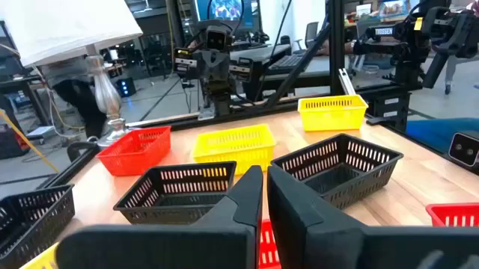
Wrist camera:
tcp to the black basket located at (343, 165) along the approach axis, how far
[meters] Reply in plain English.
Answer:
Along the tool axis, the black basket located at (343, 165) sits beyond the tool tip by 0.283 m.
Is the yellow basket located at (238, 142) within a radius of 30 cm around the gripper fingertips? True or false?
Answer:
False.
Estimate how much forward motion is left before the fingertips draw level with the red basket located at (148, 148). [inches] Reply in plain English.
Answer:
Moving straight along its axis, the tool tip reaches the level of the red basket located at (148, 148) after 14.2 in.
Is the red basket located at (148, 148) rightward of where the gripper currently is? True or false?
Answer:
False.
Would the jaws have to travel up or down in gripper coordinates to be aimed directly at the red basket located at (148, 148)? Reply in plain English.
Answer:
In the end effector's frame, pointing straight at the red basket located at (148, 148) requires the gripper to move down.
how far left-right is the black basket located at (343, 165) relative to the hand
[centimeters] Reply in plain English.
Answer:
The lateral move that lines the hand up with the black basket located at (343, 165) is 16.6 cm to the right.
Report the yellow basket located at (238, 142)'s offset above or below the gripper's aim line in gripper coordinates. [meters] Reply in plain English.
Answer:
In the gripper frame, the vertical correction needed to align with the yellow basket located at (238, 142) is 0.135 m down.
